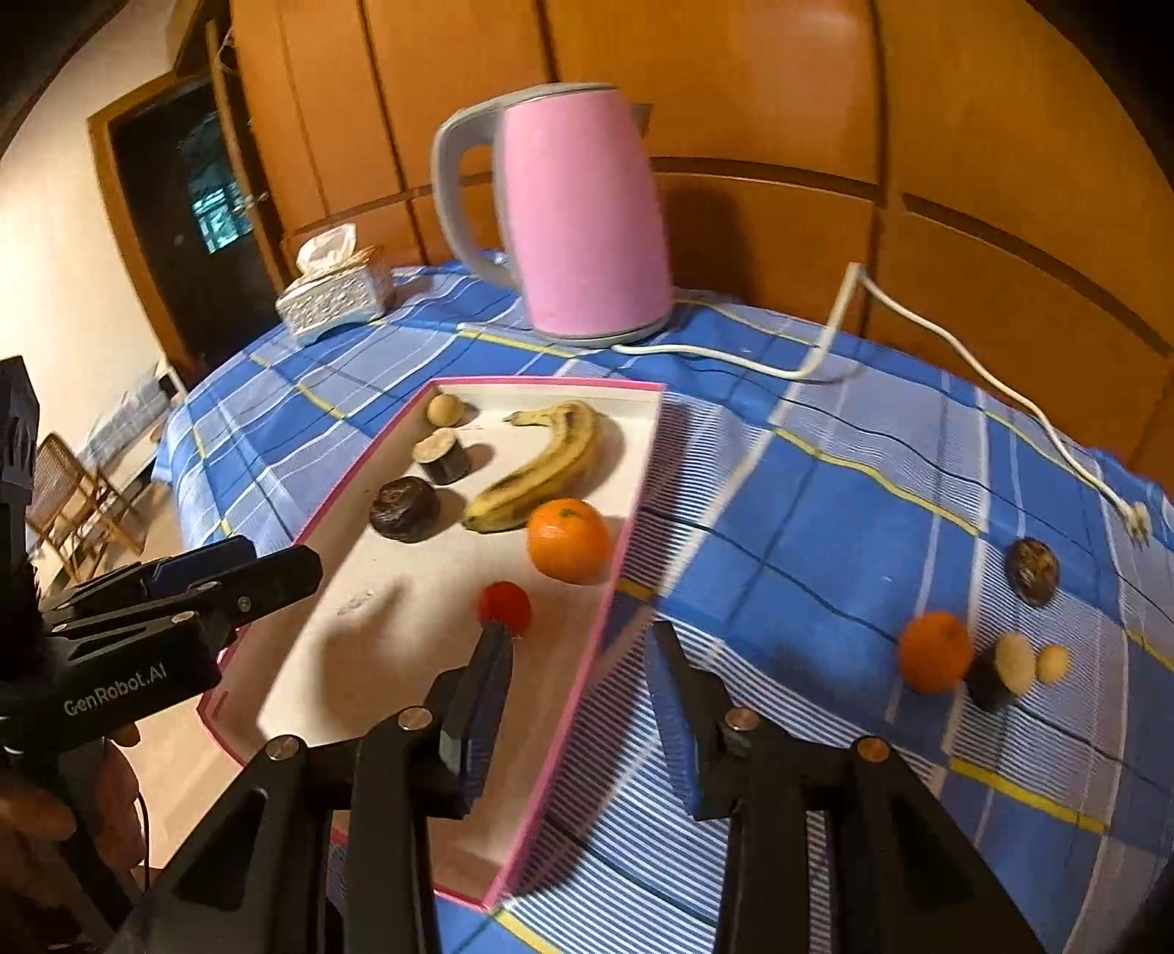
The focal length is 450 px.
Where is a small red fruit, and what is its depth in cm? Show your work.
Position in the image: (504, 605)
Opposite edges: (481, 594), (531, 618)
Apparent span = √((531 - 481)² + (618 - 594)²) = 55 px
Real span ≈ 2.5 cm
Distance from the camera = focal length × real span / apparent span = 450 × 2.5 / 55 = 20.5 cm
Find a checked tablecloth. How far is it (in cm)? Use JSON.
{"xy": [828, 507], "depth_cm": 23.8}
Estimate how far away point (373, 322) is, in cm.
56.9
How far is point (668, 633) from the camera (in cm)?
11.0
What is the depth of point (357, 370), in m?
0.461
